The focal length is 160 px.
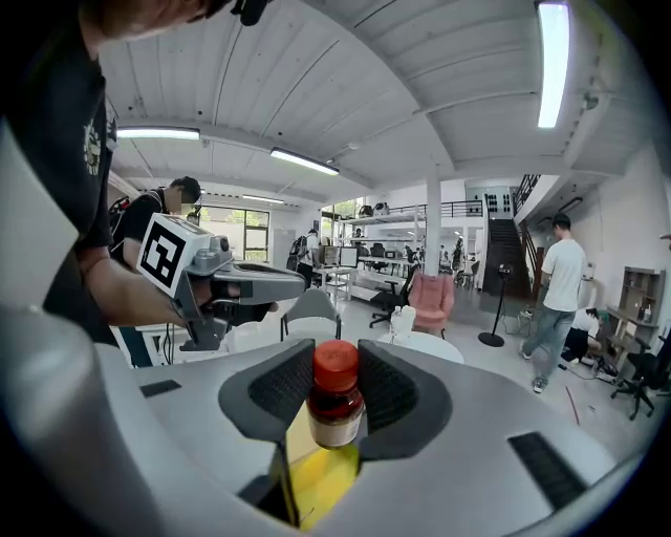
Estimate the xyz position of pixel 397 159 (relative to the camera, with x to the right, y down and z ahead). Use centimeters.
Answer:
(111.2, -189.9, 248.6)

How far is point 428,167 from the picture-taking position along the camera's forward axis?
8.293 feet

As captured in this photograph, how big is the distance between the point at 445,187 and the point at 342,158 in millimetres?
6543

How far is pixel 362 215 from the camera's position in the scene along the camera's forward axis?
359.5 centimetres

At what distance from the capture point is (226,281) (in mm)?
153

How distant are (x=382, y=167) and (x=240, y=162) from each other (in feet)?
9.377

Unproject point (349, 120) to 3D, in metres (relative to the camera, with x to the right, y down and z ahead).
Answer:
(0.168, -1.851, 1.624)

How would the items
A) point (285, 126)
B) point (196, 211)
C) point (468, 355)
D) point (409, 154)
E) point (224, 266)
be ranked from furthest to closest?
point (196, 211) → point (409, 154) → point (285, 126) → point (468, 355) → point (224, 266)

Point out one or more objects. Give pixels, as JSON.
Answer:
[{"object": "small bottle", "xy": [337, 404]}]

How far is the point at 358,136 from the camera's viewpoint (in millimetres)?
1969

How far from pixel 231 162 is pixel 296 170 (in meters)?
1.379

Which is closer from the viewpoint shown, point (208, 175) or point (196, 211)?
point (208, 175)

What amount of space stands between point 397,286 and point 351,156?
2.433 m

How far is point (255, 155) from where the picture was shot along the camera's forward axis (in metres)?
2.433

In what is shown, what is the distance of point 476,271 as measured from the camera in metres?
3.306

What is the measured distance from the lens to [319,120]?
1638mm

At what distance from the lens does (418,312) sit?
1957mm

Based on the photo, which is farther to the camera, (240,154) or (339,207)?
(339,207)
